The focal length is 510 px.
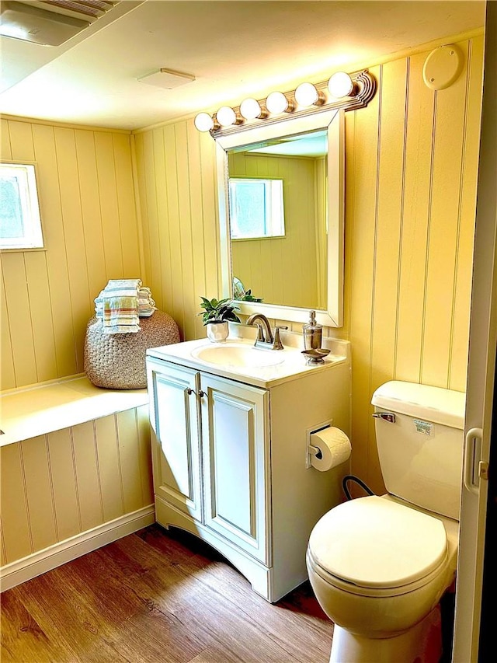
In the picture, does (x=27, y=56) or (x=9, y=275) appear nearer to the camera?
(x=27, y=56)

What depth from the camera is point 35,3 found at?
4.28 ft

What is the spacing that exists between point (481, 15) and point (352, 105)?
1.86 ft

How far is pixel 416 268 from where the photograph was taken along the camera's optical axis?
6.31 feet

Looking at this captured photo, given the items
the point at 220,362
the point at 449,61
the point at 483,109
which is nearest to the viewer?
the point at 483,109

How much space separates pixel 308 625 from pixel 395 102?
1.98 m

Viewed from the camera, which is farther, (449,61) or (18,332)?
(18,332)

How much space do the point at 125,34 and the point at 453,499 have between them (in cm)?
185

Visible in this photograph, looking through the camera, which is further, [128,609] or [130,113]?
[130,113]

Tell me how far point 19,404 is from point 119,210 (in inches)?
51.6

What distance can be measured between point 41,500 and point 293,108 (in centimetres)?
202

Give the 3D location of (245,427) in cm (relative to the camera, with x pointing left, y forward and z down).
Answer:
(1, 201, 38)

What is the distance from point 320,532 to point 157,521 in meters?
1.26

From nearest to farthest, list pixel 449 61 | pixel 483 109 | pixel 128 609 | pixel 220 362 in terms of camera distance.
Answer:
pixel 483 109 → pixel 449 61 → pixel 128 609 → pixel 220 362

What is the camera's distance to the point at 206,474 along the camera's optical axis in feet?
7.47

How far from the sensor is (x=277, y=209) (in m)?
2.35

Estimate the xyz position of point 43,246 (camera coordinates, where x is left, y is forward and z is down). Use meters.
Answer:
(1.16, 2.89, -0.48)

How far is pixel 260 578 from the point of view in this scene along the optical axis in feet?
6.78

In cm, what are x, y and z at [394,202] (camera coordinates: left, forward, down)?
(-56, 195, -49)

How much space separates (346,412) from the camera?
7.25ft

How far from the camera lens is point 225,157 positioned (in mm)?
2541

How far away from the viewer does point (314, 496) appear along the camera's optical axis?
2133 mm

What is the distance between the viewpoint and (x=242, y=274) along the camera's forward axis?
8.50ft
